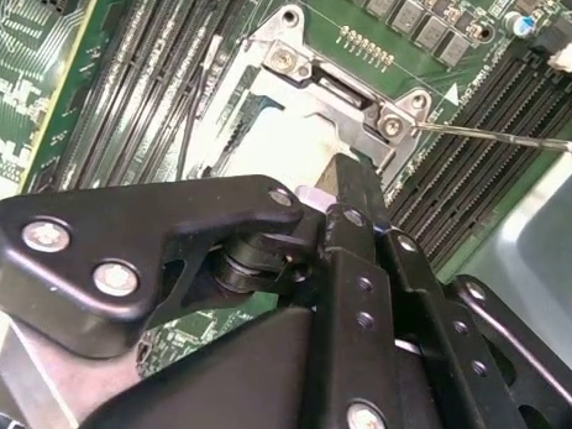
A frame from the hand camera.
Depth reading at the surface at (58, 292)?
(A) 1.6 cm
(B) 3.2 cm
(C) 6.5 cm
(C)
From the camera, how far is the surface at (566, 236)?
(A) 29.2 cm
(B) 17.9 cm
(B)
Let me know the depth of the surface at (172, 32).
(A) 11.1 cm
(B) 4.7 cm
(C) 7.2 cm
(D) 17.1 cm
(D)
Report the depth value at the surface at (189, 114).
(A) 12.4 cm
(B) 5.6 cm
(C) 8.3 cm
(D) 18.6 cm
(D)
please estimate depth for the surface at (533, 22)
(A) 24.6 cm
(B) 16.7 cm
(B)
